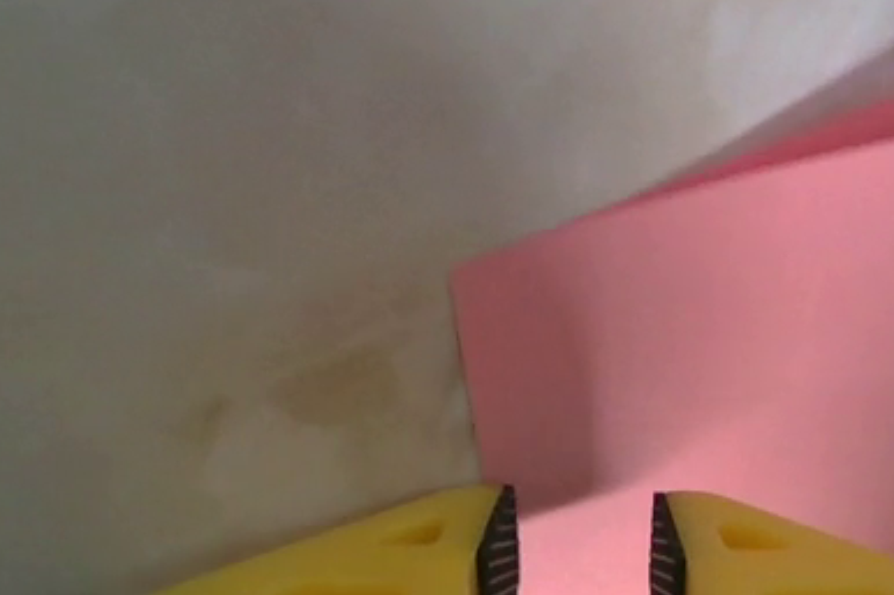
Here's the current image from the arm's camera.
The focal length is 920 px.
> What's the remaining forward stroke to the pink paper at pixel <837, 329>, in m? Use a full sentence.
To be level with the pink paper at pixel <837, 329>, the gripper must still advance 0.022 metres.
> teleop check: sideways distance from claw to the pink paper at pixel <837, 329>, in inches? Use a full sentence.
The left/right gap between the gripper fingers and the pink paper at pixel <837, 329> measures 1.2 inches to the right.
